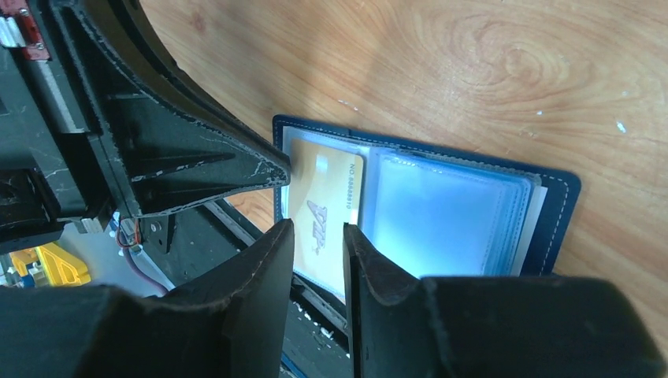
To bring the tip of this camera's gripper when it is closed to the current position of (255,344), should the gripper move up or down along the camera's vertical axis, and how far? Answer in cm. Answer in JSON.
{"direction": "down", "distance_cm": 2.0}

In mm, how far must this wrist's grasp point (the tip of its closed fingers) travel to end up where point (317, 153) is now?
55

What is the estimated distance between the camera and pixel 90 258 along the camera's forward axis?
0.531 meters

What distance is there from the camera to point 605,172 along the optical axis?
12.0 centimetres

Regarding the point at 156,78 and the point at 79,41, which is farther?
the point at 156,78

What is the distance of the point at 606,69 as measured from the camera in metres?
0.112

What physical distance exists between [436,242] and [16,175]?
184 millimetres

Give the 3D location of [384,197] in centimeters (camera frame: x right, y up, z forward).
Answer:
(2.7, -0.5, 16.6)

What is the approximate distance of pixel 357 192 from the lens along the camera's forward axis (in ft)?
0.582

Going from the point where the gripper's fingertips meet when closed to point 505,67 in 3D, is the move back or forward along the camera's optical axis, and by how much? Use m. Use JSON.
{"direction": "back", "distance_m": 0.020}

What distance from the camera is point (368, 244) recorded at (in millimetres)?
113

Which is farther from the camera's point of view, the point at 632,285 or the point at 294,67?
the point at 294,67

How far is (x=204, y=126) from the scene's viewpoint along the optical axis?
0.518ft

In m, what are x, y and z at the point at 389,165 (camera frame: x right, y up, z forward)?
(0.028, 0.010, 0.161)

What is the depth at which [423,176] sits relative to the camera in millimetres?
152

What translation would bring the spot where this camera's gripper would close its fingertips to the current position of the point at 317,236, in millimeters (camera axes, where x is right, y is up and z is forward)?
(-2, -11, 53)

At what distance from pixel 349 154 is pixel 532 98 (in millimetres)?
84

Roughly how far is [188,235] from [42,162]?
0.638 ft

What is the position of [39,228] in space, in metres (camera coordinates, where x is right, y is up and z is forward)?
(-0.129, -0.019, 0.149)

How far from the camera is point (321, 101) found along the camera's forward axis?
7.30 inches

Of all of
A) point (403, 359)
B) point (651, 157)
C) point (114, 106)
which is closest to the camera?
point (403, 359)

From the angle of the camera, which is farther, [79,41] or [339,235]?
[339,235]

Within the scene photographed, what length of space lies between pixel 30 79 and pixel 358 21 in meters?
0.133

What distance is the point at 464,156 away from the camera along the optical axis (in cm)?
14.8

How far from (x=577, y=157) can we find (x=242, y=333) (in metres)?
0.129

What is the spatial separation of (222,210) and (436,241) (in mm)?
190

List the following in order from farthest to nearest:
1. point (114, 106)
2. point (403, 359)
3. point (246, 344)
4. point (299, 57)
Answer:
point (299, 57)
point (114, 106)
point (246, 344)
point (403, 359)
